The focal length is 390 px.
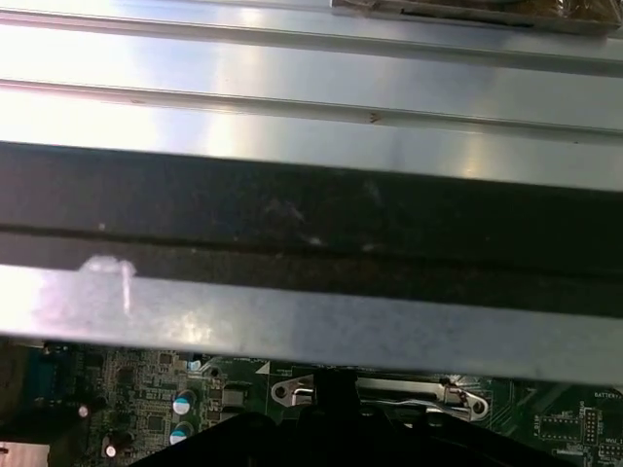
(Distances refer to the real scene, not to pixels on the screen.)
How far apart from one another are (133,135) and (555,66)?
0.241 meters

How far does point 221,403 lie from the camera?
182mm

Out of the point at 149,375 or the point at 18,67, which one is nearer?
the point at 149,375

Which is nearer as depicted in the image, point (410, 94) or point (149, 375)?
point (149, 375)

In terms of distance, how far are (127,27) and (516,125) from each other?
22.6cm

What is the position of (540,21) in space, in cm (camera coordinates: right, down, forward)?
(12.8, -11.9, 21.1)

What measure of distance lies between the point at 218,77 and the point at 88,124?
7.7cm

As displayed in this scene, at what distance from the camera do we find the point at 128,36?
21.5cm

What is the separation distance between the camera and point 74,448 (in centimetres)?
17.3

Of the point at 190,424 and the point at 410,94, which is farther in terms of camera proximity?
the point at 410,94

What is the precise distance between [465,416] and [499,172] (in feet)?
0.424

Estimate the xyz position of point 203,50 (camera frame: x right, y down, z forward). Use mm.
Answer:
(-59, -106, 215)

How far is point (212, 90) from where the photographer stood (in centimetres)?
21.5

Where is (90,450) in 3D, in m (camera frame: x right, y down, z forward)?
(-0.104, 0.101, 0.181)

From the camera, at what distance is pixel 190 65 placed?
0.706 feet

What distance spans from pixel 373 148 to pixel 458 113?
0.169 ft

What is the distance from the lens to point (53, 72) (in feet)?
0.700

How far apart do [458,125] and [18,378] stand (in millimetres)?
250

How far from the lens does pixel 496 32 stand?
0.709 feet

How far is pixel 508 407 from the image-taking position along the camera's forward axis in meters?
0.183

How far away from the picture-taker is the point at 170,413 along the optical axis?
182 mm
